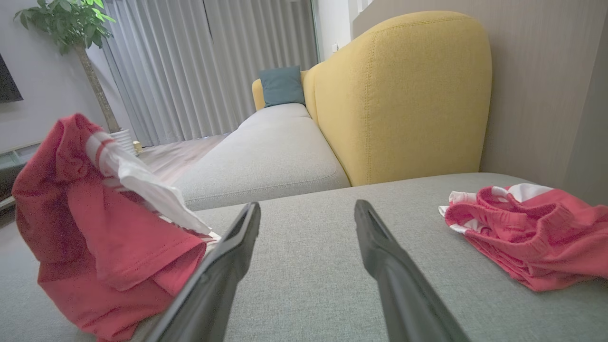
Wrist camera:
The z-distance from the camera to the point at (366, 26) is 1.30m.
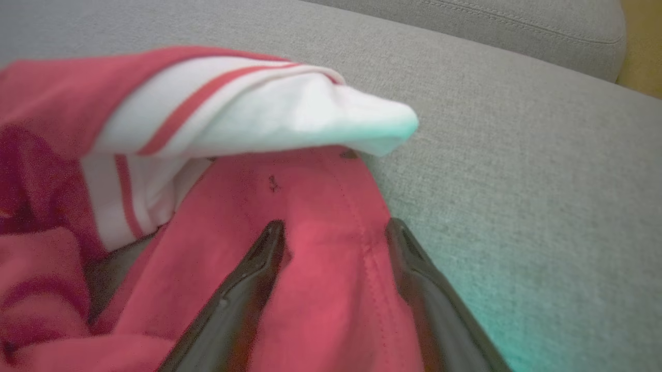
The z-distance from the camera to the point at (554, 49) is 0.29m.
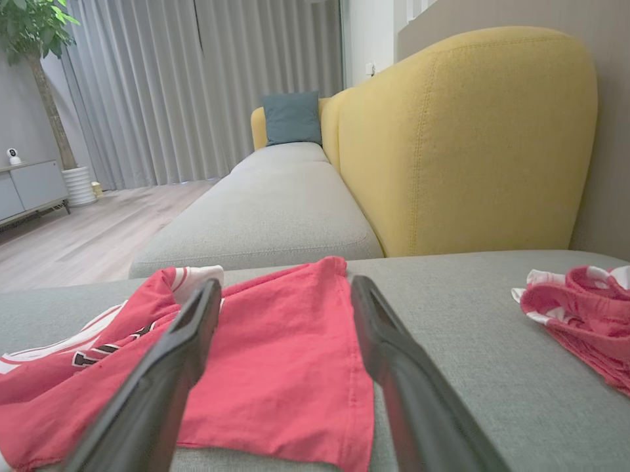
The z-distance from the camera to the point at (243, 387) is 0.24m.
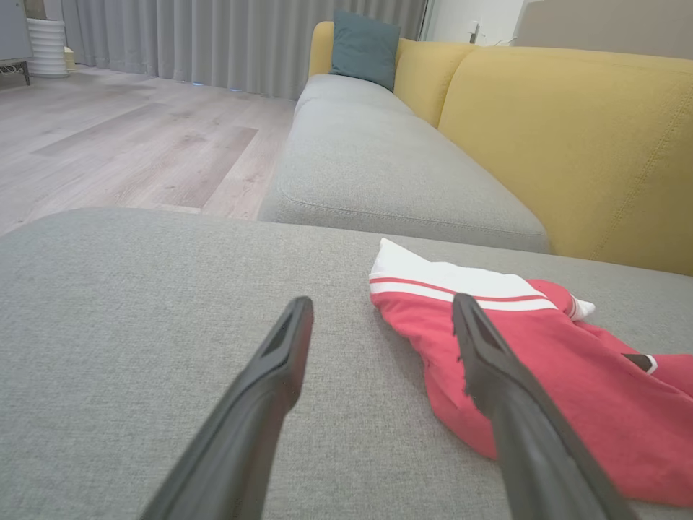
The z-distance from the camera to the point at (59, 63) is 2.63m.
